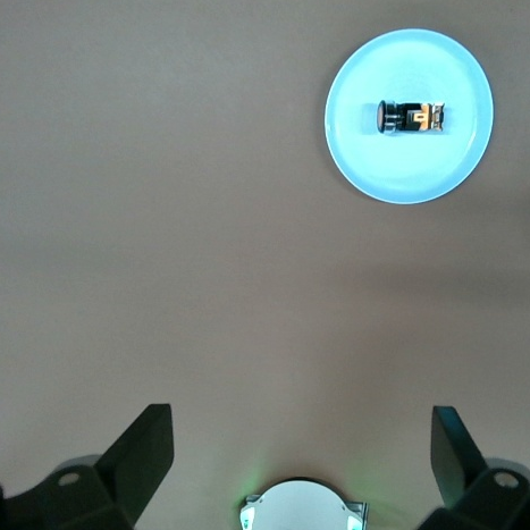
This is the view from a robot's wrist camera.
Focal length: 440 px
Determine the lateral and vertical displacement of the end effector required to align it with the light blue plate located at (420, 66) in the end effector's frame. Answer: Move the gripper 110 millimeters to the right and 250 millimeters up.
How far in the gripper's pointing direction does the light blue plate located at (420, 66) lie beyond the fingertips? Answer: Approximately 341 millimeters.
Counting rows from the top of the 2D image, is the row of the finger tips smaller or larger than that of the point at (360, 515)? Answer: The row number is smaller for the finger tips.
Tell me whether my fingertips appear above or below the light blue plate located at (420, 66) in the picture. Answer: In the picture, the fingertips are below the light blue plate located at (420, 66).
